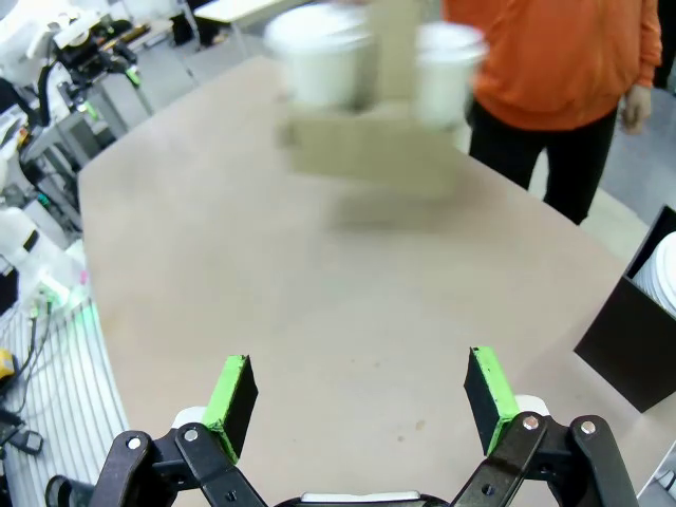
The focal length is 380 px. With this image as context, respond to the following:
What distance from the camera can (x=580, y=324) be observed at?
0.356 m

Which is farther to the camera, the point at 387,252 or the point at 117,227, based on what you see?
the point at 117,227

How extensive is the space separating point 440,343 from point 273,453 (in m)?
0.208

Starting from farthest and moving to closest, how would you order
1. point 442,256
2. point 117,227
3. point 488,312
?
point 117,227 > point 442,256 > point 488,312

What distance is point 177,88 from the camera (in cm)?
344.4

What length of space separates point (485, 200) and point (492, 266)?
10.6 centimetres

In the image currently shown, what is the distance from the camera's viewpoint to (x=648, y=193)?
1362mm

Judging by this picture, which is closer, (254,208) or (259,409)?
(259,409)

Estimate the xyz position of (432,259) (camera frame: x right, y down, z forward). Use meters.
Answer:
(0.112, -0.005, 0.450)

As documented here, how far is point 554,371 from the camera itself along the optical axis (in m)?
0.337

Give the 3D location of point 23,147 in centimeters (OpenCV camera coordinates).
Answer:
(-184.3, -67.9, 163.4)

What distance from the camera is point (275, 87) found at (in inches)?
31.80

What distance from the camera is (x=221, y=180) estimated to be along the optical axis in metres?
0.643

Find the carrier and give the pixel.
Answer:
(375,148)

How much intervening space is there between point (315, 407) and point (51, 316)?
2.482ft

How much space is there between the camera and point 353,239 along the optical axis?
0.495m

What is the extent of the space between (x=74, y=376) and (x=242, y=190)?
531mm

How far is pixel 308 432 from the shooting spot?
14.33 inches
